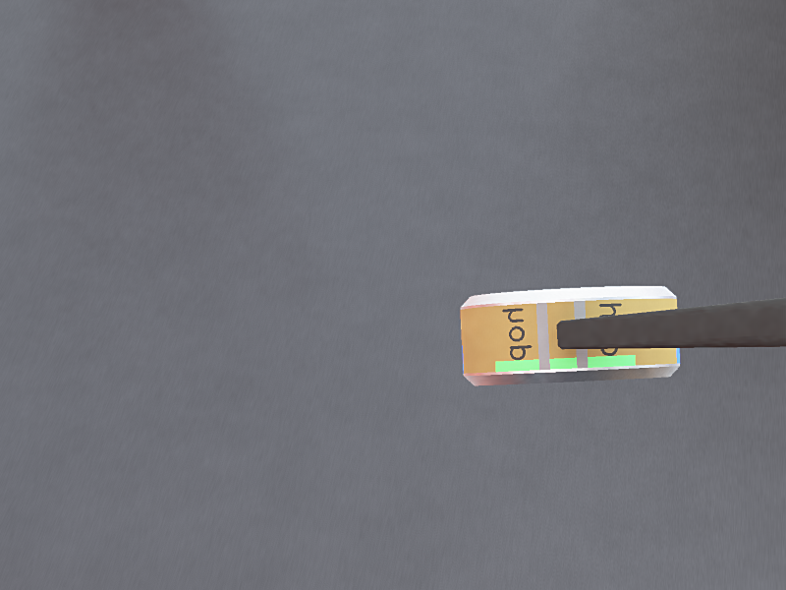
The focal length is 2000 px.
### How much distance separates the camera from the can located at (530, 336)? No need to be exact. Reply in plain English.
Seen from the camera, the can located at (530, 336) lies at a depth of 0.7 m.

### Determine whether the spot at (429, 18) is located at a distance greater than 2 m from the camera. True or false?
True.

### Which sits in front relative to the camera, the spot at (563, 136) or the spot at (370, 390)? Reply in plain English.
Of the spot at (563, 136) and the spot at (370, 390), nearest the camera position is the spot at (370, 390).

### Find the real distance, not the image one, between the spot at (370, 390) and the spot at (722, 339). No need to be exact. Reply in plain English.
The distance from the spot at (370, 390) to the spot at (722, 339) is 1.5 m.

